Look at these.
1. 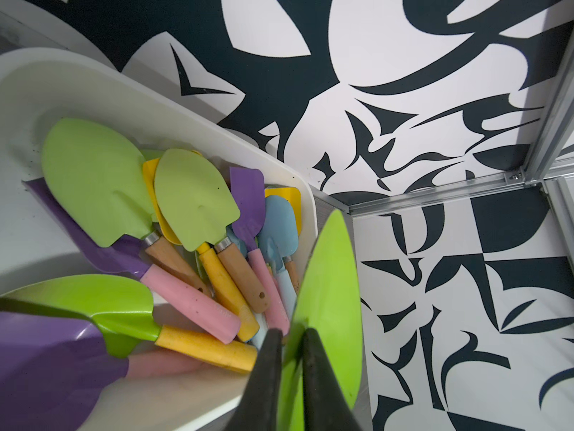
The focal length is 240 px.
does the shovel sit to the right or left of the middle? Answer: left
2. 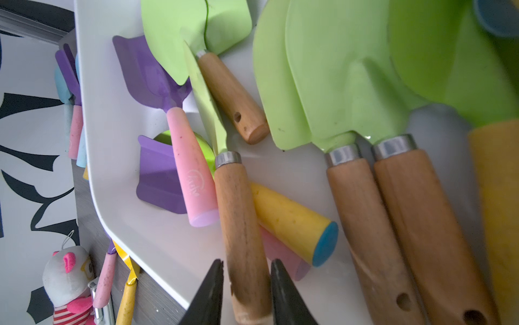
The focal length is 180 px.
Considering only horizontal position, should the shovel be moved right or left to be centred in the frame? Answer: left
